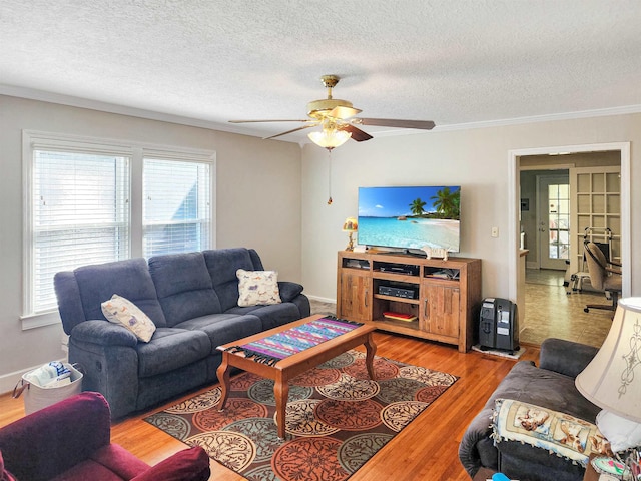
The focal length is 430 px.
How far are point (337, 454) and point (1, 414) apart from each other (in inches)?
99.8

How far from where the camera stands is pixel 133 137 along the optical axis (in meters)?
4.41

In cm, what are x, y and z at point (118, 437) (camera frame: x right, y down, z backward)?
(-134, 131, -287)

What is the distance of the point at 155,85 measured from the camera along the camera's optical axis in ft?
11.3

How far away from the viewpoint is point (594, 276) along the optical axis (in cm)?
580

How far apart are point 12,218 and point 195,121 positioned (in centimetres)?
210

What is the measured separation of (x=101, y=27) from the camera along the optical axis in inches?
90.4

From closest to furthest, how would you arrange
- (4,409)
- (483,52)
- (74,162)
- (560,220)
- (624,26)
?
1. (624,26)
2. (483,52)
3. (4,409)
4. (74,162)
5. (560,220)

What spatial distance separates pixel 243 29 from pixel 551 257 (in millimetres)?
9415

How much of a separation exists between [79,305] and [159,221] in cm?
150

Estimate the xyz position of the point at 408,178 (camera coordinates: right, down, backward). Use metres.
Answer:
(1.10, -0.78, -5.45)

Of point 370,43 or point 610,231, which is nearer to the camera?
point 370,43

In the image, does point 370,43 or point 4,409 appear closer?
point 370,43

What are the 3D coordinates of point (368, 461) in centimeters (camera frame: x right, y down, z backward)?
(29, 133, -260)

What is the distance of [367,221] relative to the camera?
5.54m

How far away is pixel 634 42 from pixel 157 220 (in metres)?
4.33

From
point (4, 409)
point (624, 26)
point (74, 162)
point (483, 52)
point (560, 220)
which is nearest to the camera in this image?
point (624, 26)

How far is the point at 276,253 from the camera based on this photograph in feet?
20.5

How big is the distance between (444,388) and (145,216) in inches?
134

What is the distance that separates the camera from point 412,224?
513 centimetres

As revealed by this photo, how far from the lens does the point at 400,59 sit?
2770mm

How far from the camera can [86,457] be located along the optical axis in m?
1.85
